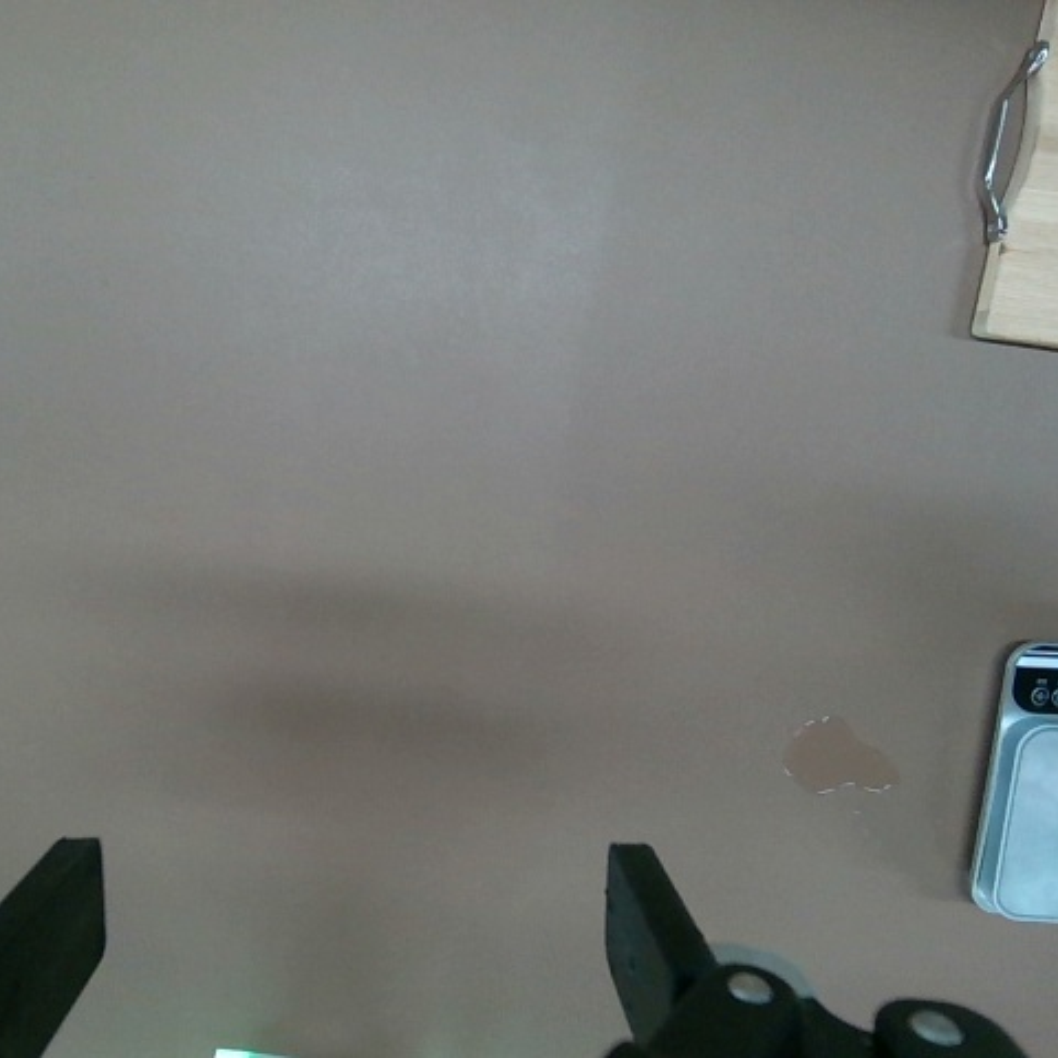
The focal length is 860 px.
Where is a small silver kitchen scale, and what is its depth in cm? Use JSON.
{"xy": [1045, 825], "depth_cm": 58.1}
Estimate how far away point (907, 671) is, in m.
0.599
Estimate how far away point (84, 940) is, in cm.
14.3
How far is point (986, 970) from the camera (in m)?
0.638
